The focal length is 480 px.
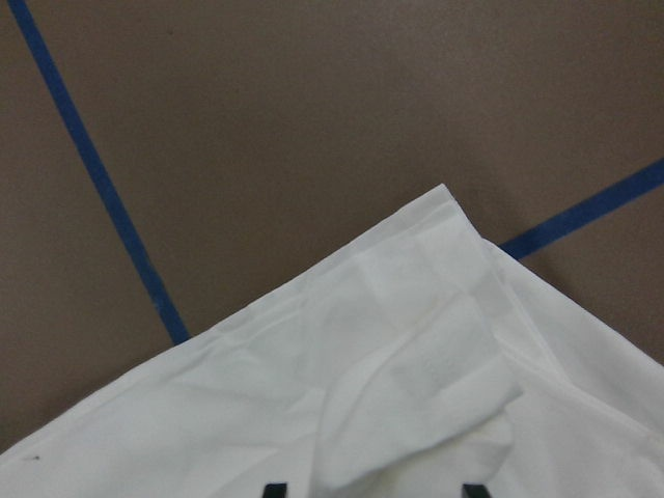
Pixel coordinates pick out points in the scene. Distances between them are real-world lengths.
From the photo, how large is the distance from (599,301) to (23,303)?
11.65 inches

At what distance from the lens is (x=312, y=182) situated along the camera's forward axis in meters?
0.237

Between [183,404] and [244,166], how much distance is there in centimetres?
12.3

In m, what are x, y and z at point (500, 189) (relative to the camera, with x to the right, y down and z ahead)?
(0.075, -0.026, 0.217)

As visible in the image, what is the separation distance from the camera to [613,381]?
20.1 centimetres

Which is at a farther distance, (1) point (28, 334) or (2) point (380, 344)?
(1) point (28, 334)

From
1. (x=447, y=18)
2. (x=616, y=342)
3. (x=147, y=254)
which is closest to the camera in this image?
(x=616, y=342)

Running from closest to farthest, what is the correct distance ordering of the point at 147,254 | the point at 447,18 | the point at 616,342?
1. the point at 616,342
2. the point at 447,18
3. the point at 147,254

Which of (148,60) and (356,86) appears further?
(148,60)

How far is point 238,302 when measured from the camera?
24.3 cm

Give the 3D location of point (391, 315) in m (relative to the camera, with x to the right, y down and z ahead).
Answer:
(0.026, 0.031, 0.216)

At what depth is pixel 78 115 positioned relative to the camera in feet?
0.874

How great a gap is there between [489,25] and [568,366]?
15.6cm

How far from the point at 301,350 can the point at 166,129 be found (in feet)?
0.448

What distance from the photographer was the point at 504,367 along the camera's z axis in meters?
0.192

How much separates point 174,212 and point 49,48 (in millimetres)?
124

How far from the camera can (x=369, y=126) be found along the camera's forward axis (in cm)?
23.1

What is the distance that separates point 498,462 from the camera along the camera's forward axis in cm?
18.5

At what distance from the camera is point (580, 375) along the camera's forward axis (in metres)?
0.204

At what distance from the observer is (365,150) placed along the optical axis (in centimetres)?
23.1

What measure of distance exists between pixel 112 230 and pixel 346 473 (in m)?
0.173

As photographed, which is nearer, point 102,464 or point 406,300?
point 406,300

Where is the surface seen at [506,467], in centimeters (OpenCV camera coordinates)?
(7.2, 9.1, 19.9)
